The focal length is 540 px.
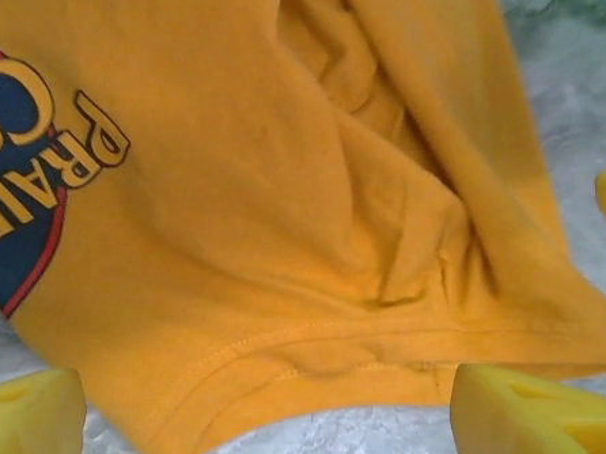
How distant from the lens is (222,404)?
0.717ft

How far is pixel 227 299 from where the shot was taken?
222 millimetres

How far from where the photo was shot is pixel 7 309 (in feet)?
0.62

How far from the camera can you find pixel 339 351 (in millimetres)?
236

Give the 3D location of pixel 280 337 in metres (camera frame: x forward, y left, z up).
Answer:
(0.226, 0.010, -0.046)

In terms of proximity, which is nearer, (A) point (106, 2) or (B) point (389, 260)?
(A) point (106, 2)

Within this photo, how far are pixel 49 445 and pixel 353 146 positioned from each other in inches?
6.83

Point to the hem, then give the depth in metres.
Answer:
[333,352], 0.236 metres

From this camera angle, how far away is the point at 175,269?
0.716 ft

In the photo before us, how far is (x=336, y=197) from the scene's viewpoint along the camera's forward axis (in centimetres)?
22.5

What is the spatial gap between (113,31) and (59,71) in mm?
29

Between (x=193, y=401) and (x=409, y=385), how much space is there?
101mm

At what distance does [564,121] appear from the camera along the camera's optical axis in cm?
34.6

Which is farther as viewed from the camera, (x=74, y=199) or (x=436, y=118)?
(x=436, y=118)

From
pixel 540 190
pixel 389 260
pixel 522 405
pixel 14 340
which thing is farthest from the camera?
pixel 540 190

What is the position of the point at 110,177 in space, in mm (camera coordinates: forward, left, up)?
(218, 81, 21)

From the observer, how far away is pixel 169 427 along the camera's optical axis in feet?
0.67

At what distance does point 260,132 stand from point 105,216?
0.240 ft
